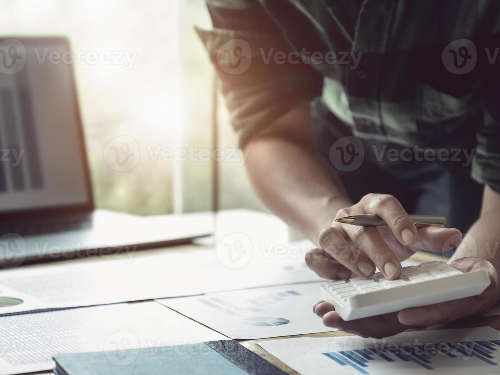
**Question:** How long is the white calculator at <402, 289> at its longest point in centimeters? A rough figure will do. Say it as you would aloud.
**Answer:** seventeen centimetres

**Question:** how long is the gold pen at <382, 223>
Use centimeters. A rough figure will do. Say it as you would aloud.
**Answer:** thirteen centimetres

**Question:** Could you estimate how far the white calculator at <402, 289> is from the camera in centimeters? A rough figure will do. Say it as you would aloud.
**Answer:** eighty-nine centimetres

